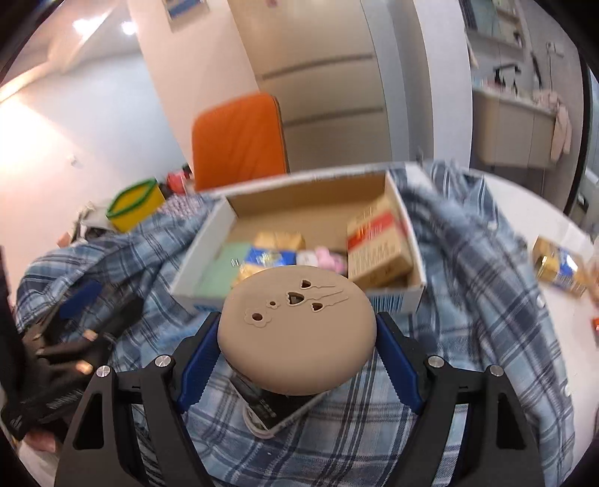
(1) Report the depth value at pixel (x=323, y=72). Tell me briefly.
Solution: Measured from the camera, pixel (x=323, y=72) is 28.5in away.
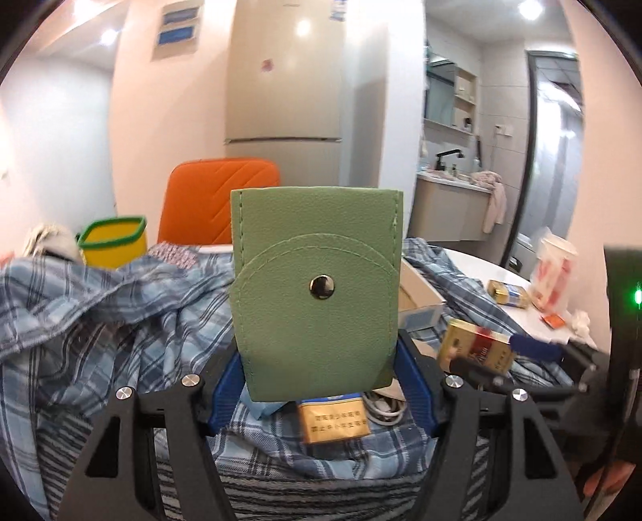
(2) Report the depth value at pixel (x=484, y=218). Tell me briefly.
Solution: Measured from the camera, pixel (x=484, y=218) is 60.6in away.
